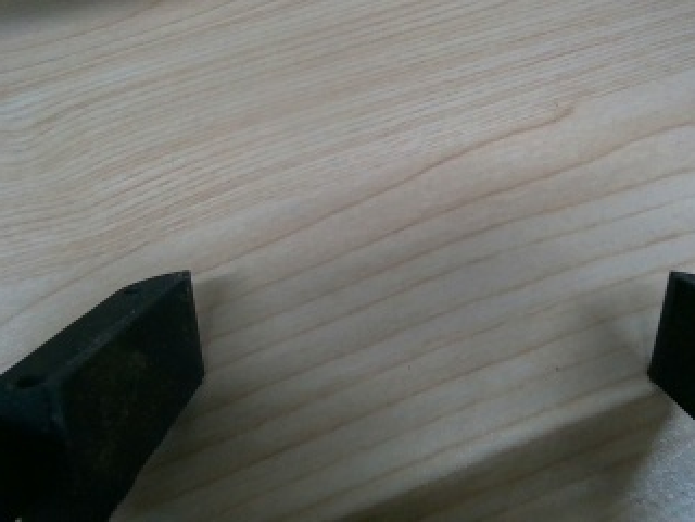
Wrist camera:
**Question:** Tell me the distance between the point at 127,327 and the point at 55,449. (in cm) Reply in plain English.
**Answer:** In the real scene, the point at 127,327 and the point at 55,449 are separated by 1.8 cm, point to point.

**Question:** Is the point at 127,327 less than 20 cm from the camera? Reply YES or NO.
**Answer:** YES

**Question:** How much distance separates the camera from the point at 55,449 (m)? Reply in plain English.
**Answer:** The range from the camera to the point at 55,449 is 0.064 m.

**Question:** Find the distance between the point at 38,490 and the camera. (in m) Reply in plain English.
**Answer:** The depth of the point at 38,490 is 0.066 m.

